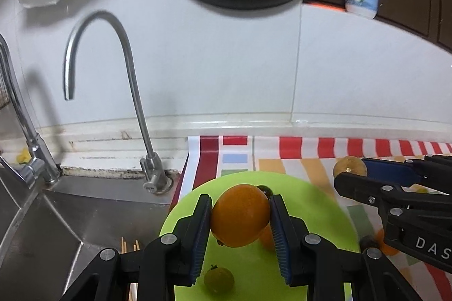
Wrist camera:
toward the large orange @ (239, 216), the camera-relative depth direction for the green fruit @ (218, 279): closer
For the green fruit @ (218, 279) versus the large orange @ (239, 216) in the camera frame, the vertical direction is down.
